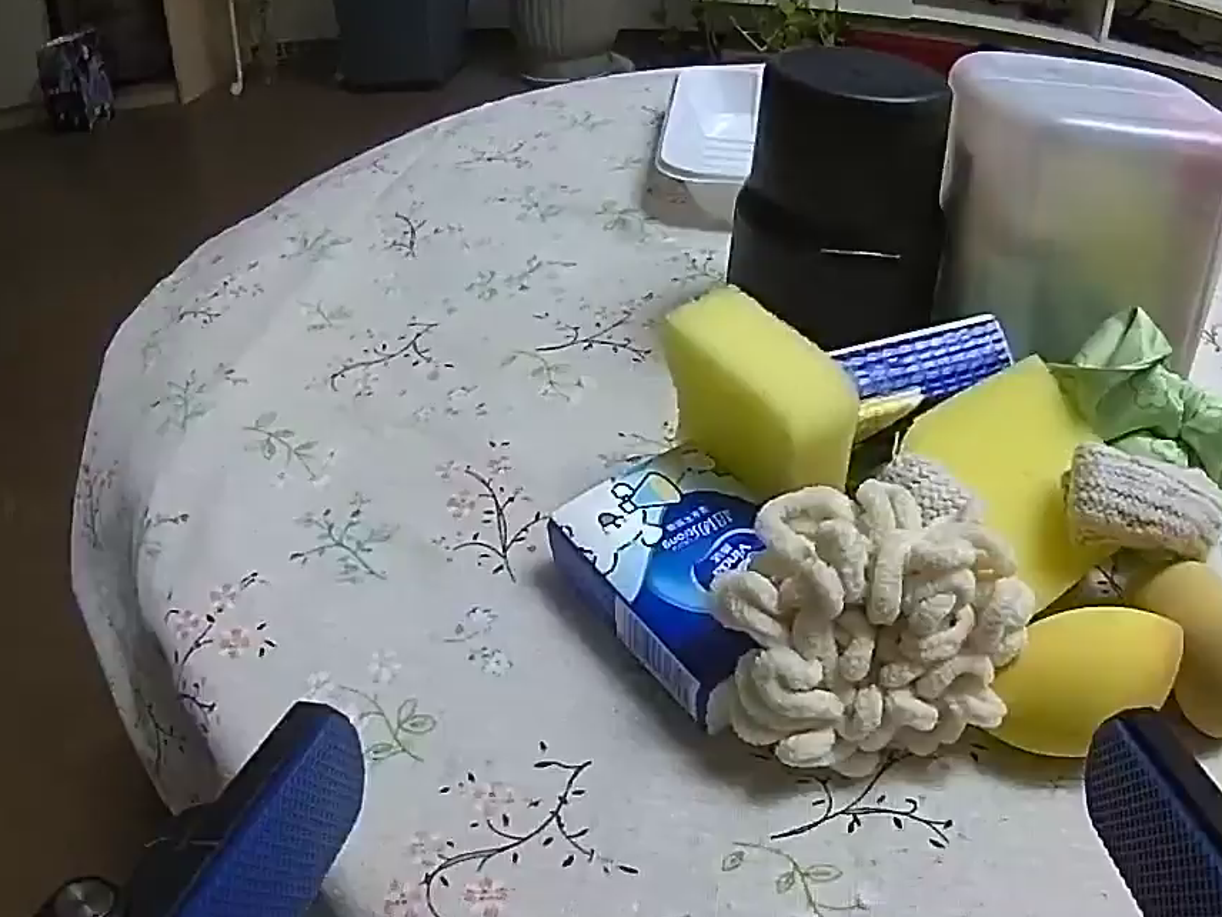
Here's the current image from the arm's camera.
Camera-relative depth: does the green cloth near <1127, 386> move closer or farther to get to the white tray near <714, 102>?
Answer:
Farther
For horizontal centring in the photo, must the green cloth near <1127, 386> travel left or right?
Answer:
Left
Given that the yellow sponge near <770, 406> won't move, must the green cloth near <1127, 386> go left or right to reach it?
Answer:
Left
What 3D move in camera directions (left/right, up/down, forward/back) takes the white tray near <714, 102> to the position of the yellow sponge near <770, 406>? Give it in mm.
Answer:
Right 16 mm / down 203 mm / back 275 mm
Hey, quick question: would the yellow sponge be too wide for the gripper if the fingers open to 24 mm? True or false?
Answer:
True
